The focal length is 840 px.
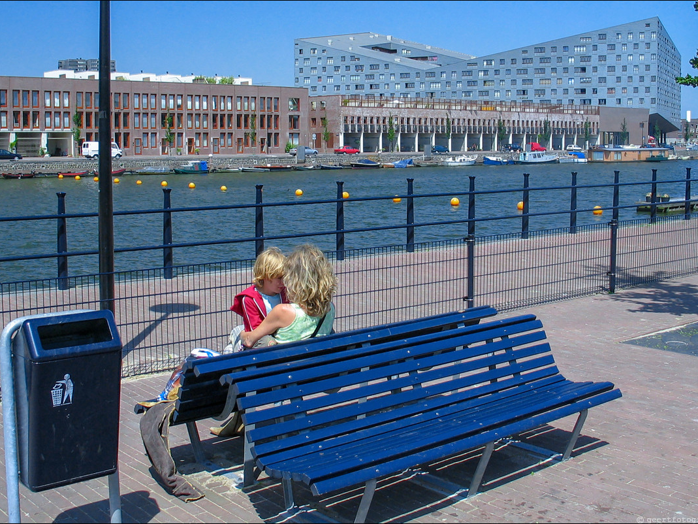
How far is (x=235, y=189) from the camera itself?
68915 millimetres

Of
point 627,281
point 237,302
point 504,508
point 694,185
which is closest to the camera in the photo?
point 504,508

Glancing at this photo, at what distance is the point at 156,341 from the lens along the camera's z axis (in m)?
8.47

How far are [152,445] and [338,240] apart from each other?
7917mm

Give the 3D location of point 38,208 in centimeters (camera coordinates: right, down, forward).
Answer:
(-1896, -329, 5146)

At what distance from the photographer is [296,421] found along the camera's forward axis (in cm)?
457

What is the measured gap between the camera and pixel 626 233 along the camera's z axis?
12.6 meters

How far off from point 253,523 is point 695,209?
97.6 ft

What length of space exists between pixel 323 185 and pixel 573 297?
2520 inches

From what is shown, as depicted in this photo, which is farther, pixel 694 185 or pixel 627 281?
pixel 694 185

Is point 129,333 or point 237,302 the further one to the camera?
point 129,333

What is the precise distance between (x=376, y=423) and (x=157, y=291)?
6.83 metres

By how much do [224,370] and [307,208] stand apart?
39819mm

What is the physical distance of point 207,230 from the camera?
113ft

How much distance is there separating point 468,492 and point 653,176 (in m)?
15.6

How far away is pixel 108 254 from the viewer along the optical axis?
24.6ft

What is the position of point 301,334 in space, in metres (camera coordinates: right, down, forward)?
(-0.30, 0.46, 5.34)

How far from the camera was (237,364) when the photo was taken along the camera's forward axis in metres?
4.62

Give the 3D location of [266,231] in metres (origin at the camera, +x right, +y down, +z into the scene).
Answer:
(-3.12, -1.14, 31.61)

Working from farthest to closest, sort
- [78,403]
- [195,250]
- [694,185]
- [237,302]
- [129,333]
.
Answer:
[694,185] → [195,250] → [129,333] → [237,302] → [78,403]

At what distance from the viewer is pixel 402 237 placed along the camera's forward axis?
83.8 feet

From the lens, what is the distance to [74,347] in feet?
12.8

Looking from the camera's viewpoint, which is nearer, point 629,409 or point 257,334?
point 257,334
